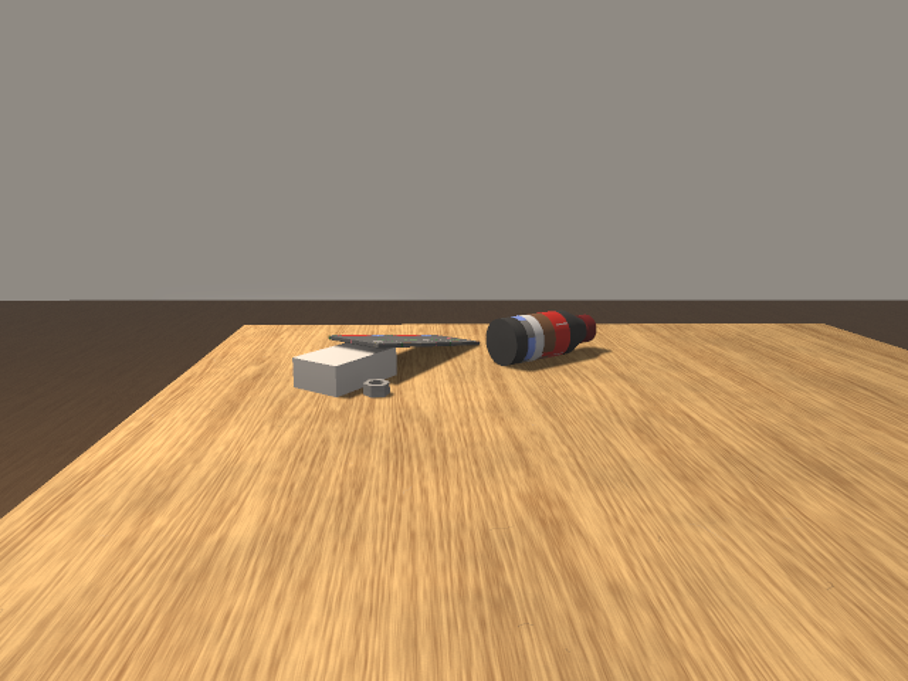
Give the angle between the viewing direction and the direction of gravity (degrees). 77 deg.
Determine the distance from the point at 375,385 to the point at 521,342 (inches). 6.1 inches.
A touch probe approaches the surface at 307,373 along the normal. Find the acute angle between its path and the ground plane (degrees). 0 deg.
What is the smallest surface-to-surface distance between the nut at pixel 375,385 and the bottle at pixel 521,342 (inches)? 5.3 inches.
